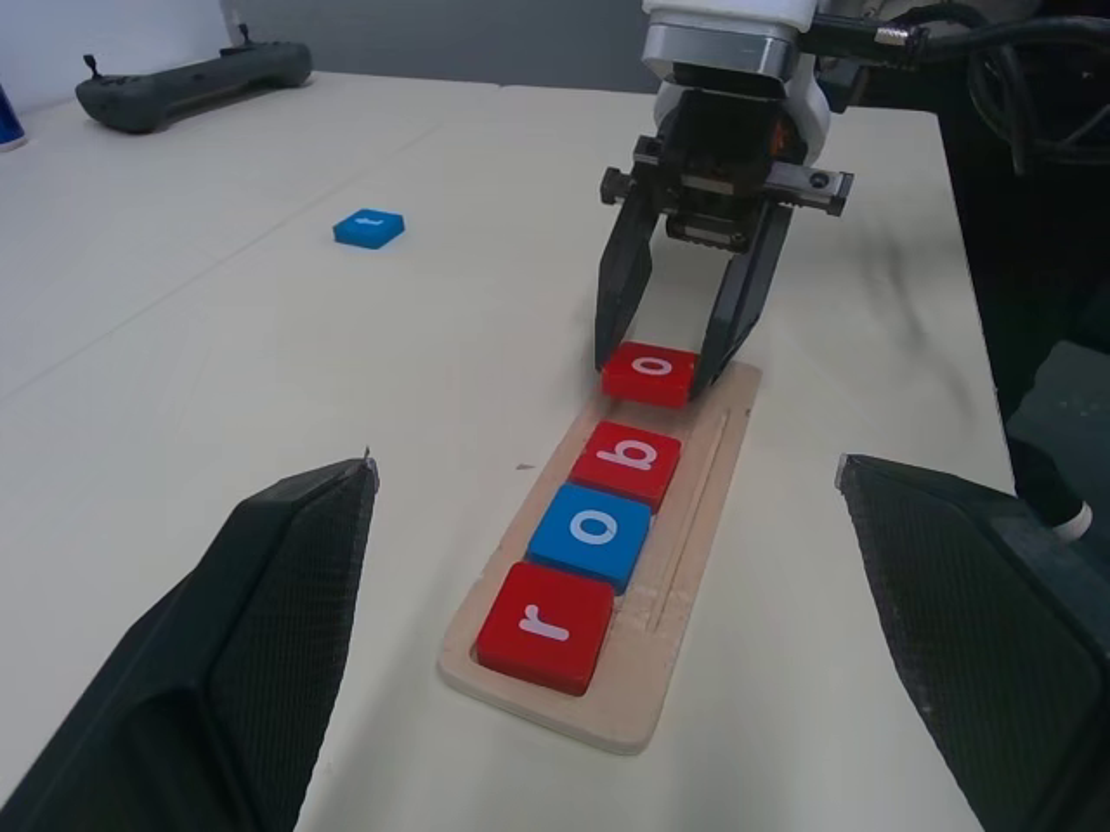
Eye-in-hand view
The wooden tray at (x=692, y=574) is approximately 6.0 centimetres in width.
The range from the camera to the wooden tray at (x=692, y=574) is 19.6 centimetres.
